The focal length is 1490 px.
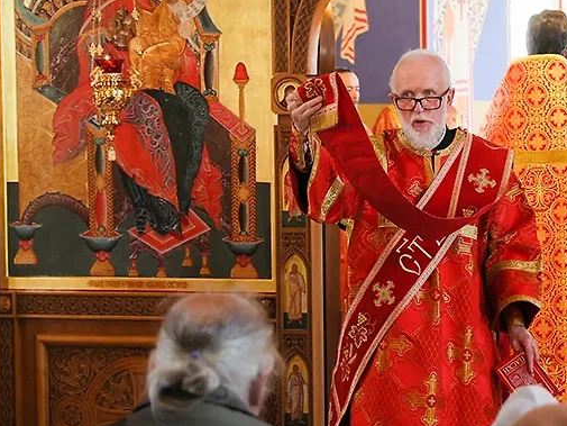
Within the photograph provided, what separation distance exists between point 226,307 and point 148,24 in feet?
11.6

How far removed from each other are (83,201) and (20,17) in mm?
789

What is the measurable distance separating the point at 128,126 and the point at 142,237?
1.49 feet

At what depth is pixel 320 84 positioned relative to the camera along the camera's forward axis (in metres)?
4.79

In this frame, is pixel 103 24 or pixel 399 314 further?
pixel 103 24

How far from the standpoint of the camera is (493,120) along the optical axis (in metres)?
6.81

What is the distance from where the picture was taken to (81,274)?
6.15 meters

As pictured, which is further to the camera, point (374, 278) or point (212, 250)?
point (212, 250)

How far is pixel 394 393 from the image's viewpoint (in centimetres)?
487

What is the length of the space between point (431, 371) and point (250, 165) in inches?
58.2

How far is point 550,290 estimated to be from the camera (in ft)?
22.0

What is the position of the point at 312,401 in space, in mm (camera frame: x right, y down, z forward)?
(113, 736, 5813)

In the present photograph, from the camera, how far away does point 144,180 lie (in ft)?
20.0

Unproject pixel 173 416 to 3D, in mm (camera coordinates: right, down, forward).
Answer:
(-191, 352, 2590)

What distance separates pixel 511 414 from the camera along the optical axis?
8.67ft

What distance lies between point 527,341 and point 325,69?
1.70 meters

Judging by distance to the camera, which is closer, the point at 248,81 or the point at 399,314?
the point at 399,314

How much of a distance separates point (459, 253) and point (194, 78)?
1644 millimetres

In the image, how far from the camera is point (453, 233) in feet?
15.9

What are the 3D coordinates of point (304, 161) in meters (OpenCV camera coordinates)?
(0.07, -0.17, 4.92)

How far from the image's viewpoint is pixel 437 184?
485 cm
